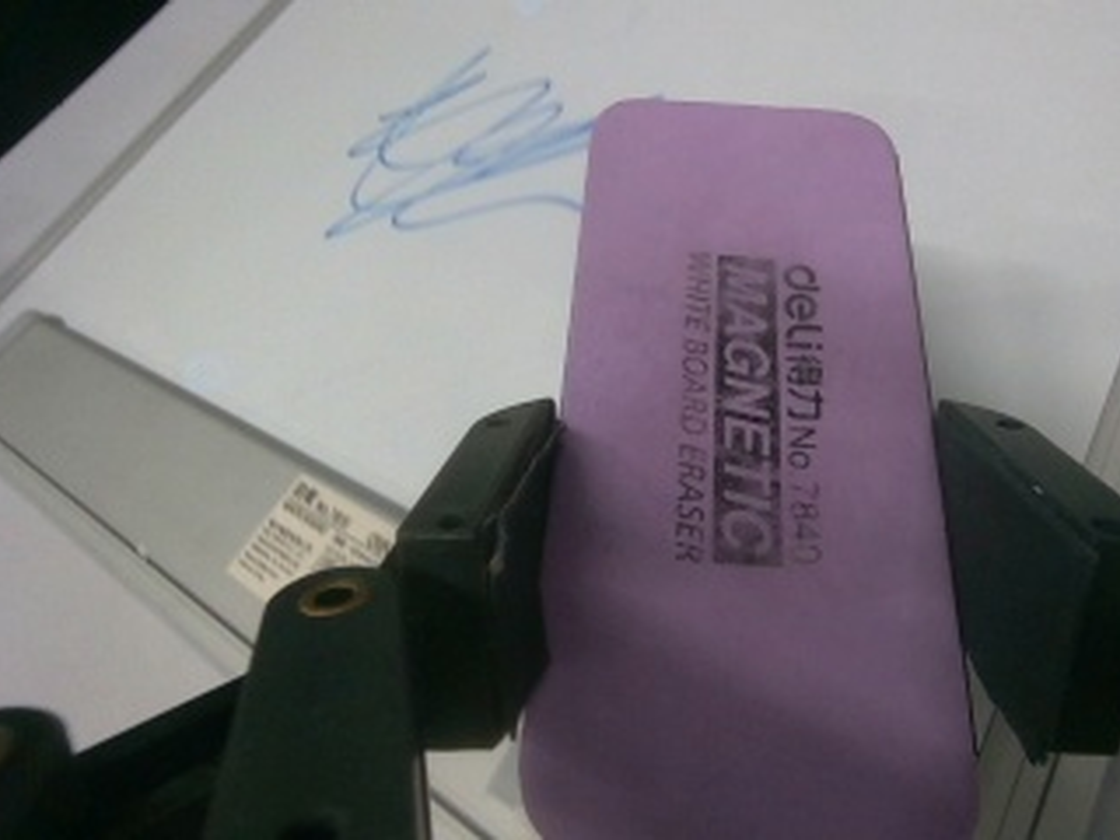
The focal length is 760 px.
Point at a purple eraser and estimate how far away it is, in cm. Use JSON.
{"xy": [747, 712], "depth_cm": 7.6}
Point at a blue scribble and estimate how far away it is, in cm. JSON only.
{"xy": [414, 183], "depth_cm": 26.9}
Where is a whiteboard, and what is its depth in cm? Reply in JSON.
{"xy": [320, 260], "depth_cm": 26.6}
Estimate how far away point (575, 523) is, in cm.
8.4
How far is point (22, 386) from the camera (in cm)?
28.5
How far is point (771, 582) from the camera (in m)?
0.08
